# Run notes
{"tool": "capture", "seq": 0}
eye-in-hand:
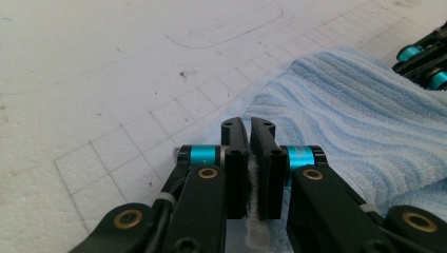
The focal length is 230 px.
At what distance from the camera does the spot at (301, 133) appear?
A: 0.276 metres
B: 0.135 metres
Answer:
B
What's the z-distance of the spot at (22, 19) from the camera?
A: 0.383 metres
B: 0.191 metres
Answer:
B
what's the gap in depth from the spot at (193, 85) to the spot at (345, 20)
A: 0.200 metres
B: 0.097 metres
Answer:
B
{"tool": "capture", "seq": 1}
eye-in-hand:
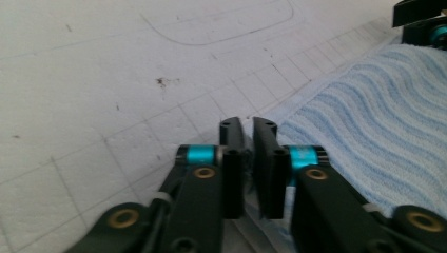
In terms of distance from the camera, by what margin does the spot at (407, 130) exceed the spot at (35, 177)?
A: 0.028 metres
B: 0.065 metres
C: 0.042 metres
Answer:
B
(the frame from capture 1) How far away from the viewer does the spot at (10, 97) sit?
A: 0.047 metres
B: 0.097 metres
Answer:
B
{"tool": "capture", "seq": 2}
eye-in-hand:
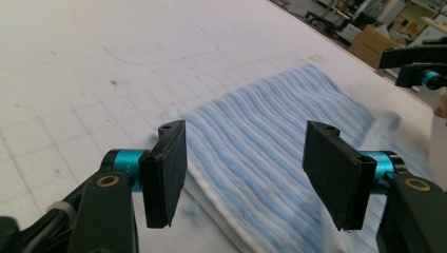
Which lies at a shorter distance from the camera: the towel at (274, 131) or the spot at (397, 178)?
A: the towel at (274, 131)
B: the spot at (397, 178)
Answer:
B
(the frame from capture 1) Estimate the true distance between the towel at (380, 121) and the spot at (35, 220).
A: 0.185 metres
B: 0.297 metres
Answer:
A
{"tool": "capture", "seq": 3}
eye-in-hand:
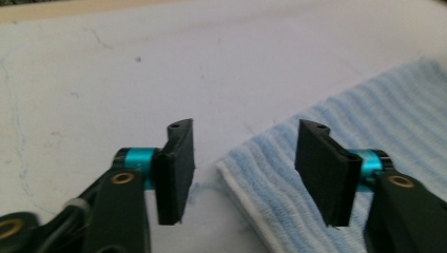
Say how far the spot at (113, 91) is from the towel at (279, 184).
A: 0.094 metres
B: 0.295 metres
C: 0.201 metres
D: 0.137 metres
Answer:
D
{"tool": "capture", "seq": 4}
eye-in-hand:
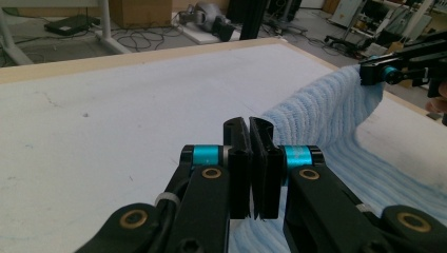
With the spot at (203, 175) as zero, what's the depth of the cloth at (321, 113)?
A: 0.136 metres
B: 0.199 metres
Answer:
A
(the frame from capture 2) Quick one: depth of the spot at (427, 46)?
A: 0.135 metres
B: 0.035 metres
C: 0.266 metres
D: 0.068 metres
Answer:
C
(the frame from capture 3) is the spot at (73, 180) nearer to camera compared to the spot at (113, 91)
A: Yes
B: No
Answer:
A
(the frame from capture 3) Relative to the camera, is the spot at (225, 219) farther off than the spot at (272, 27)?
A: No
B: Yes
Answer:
A
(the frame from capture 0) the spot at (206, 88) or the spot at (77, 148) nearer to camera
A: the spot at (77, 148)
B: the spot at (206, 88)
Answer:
A
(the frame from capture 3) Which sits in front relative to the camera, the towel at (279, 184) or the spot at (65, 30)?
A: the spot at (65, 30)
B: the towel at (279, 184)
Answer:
B
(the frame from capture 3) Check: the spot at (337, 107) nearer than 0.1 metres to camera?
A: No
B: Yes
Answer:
A
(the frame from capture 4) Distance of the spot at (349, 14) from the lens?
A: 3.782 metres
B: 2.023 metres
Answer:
A
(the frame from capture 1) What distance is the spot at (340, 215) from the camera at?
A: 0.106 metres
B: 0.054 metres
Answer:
B
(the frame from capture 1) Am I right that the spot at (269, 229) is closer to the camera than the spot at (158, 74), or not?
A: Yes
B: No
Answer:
A
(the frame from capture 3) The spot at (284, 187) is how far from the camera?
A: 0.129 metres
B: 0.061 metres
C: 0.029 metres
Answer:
A
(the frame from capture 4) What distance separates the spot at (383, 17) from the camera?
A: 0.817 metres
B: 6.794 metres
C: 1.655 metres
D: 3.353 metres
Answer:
D
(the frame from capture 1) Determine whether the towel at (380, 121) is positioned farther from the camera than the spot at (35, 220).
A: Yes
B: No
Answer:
A
